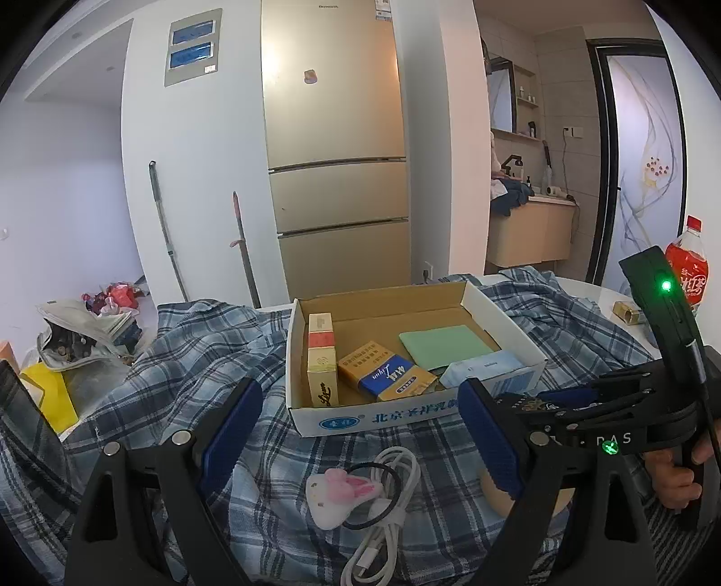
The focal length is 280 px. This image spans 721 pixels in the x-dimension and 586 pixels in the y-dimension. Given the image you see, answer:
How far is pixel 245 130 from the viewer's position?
1.17 meters

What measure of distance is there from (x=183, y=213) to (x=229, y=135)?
0.50 m

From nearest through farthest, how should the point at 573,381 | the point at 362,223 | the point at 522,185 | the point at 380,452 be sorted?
the point at 380,452
the point at 573,381
the point at 362,223
the point at 522,185

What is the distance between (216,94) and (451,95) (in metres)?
1.20

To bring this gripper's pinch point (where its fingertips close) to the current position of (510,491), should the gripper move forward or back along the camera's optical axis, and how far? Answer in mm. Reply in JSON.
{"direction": "back", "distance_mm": 74}

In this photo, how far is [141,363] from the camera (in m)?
0.23

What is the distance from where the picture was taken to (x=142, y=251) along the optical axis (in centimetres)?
127.2

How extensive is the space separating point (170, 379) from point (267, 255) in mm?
1366

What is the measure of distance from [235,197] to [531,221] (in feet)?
5.03

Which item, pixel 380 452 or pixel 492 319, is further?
pixel 492 319

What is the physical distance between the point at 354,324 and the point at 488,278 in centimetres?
30.0

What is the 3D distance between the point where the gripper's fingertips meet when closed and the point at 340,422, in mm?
96

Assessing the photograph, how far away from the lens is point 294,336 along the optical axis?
0.29 meters

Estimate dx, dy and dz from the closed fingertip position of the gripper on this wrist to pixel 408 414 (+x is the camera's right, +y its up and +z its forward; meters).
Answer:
(0.039, -0.056, 0.083)

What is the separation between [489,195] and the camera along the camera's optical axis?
1200 mm

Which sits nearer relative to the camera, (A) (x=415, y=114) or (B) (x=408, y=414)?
(B) (x=408, y=414)

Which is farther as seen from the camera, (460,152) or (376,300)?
(460,152)

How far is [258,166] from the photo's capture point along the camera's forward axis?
1.28 m

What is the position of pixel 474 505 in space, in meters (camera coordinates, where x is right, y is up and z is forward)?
(0.081, -0.143, 0.146)

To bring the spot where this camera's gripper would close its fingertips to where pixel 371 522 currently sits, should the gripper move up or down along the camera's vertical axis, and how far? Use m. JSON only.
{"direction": "down", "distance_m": 0.098}

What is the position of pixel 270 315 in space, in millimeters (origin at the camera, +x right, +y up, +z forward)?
(-131, -16, 390)

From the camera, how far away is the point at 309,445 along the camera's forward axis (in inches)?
8.22

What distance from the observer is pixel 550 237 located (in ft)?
4.61

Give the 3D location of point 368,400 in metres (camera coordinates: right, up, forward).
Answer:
(0.008, -0.089, 0.245)

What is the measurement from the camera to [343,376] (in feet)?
0.87

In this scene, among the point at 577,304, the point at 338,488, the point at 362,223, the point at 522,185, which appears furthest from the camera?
the point at 522,185

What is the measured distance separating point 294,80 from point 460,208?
920mm
